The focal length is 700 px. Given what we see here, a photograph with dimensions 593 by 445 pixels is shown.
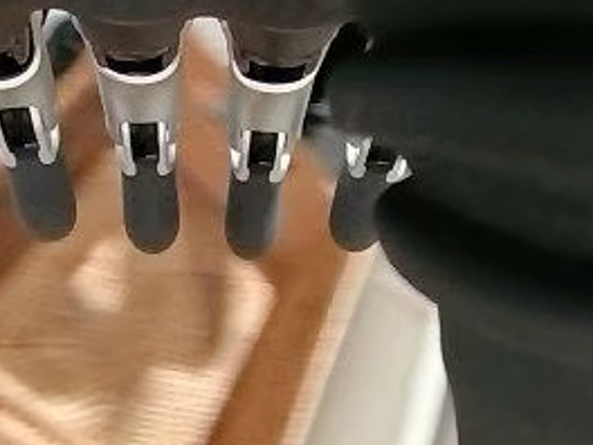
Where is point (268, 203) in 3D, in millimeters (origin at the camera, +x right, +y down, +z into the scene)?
(-7, -4, 165)

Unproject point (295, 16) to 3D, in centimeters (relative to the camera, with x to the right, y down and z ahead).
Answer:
(-0.1, -2.2, 8.8)

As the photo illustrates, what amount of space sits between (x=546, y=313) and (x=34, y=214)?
137mm

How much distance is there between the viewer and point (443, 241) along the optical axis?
0.215 feet

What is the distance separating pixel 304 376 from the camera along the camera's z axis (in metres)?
0.527

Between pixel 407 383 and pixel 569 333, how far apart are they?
1.675ft

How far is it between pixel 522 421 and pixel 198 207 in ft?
2.021

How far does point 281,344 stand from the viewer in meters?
0.590

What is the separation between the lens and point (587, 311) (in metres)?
0.054

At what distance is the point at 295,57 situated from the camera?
0.129m

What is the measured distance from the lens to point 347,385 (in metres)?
0.529

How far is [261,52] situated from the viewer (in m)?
0.127

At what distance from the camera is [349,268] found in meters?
0.626

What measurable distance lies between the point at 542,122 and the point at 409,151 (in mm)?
14

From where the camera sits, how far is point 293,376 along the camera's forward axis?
1.761 ft

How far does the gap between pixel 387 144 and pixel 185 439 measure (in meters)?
0.496

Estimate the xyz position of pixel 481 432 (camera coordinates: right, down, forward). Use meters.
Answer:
(0.017, 0.020, 0.066)
